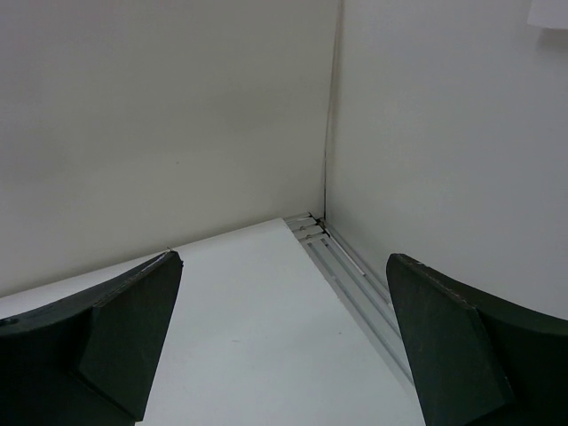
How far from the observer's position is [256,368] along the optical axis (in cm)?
47.3

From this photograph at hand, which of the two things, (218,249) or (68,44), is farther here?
(218,249)

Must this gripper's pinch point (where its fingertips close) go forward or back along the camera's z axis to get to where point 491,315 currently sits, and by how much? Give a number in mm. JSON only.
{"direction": "back", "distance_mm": 72}

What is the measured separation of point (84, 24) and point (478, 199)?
0.525 metres

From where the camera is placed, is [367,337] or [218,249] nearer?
[367,337]

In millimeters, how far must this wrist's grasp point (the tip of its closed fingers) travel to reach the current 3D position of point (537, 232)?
340

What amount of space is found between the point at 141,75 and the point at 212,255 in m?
0.324

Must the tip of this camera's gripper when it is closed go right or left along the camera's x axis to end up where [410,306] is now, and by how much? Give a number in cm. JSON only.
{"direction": "right", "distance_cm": 4.5}

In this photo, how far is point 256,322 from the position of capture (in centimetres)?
53.2

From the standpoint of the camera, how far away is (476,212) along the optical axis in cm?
42.2

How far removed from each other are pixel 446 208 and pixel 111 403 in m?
0.460

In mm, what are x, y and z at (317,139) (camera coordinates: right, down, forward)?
(69, -137, 671)

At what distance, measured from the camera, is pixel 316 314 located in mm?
541

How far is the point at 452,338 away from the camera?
9.1 cm

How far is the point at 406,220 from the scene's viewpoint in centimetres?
54.4

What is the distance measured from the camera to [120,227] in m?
0.605

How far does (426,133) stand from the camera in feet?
1.509

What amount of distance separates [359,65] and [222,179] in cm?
30.0

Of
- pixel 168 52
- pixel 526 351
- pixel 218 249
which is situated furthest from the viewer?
pixel 218 249

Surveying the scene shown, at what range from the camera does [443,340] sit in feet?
0.315

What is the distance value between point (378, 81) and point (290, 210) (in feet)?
1.077

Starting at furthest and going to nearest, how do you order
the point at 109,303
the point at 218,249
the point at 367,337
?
the point at 218,249, the point at 367,337, the point at 109,303

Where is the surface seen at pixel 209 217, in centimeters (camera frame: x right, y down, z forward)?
(-13.8, 1.2, 67.2)

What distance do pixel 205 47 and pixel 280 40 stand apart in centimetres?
11.7

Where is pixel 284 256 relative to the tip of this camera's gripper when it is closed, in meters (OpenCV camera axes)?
(0.006, 0.063, 0.495)

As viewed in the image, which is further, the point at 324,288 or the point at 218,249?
the point at 218,249

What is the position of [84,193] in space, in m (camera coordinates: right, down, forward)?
(-0.309, -0.028, 0.546)
